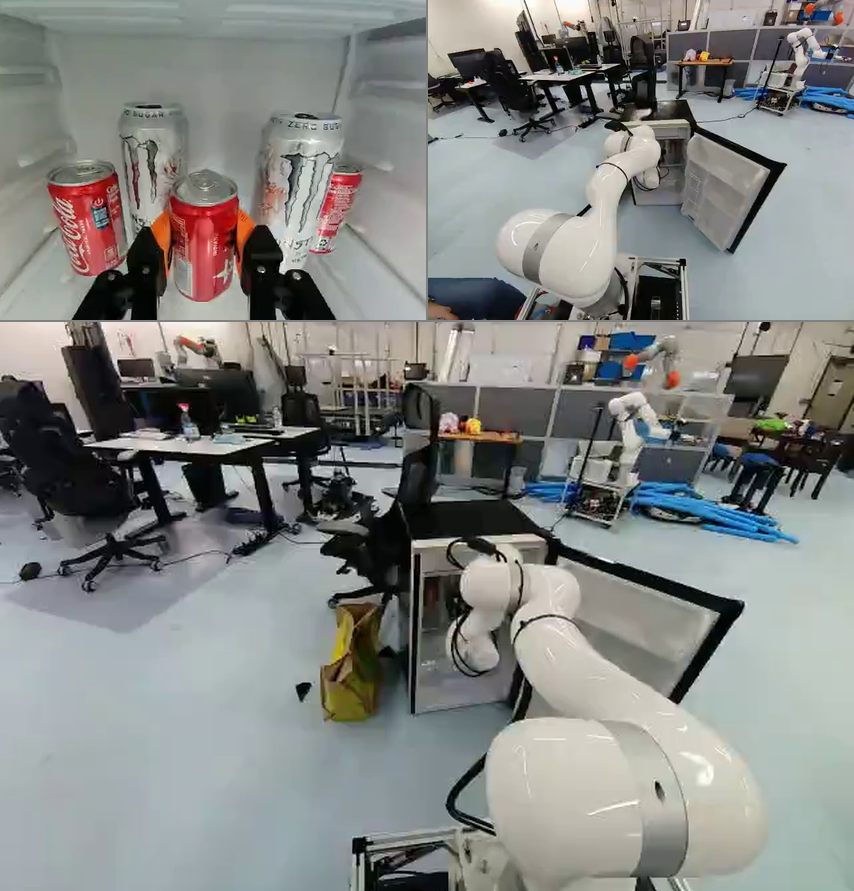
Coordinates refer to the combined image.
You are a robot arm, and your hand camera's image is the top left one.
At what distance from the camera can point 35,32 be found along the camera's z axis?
0.764 ft

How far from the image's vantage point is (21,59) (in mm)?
212

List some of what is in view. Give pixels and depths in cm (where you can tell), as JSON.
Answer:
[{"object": "blue-labelled red can", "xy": [89, 227], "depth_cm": 17.3}, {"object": "ribbed ceiling", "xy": [202, 2]}]

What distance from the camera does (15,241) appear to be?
0.630 ft

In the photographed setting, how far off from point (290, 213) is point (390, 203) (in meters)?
0.136

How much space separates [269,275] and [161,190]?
11.8 centimetres

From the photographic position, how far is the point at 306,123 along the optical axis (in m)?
0.166

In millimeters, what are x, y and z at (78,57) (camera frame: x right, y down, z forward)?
(-164, -124, 270)

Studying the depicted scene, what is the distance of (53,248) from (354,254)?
1.220 ft

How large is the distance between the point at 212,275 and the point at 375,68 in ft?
0.965

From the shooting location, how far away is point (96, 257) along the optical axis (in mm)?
181

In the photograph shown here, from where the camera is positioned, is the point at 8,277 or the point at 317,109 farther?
the point at 317,109

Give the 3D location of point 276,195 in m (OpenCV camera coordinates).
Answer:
(0.053, 0.031, 0.182)

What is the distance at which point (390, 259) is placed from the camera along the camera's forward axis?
23.0cm

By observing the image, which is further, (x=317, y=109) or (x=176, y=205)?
(x=317, y=109)

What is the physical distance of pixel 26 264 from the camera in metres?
0.202

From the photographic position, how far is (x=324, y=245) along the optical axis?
0.239m

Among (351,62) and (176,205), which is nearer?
(176,205)
